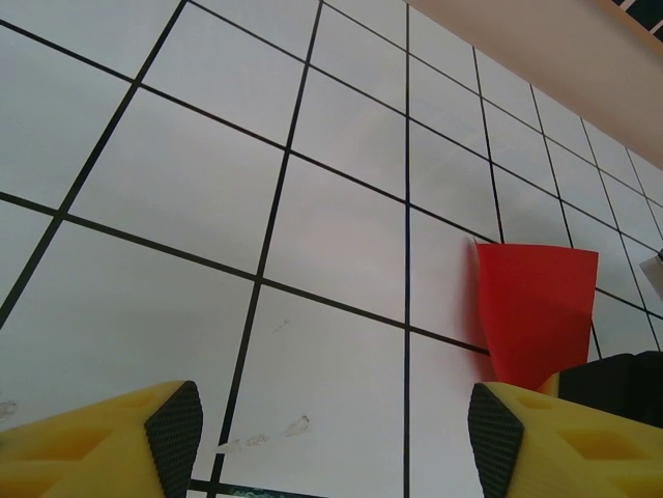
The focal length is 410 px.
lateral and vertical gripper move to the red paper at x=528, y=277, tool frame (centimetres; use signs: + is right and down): [+13.7, +7.0]
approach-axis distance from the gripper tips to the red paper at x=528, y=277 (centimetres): 17.9
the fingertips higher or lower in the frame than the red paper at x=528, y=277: lower
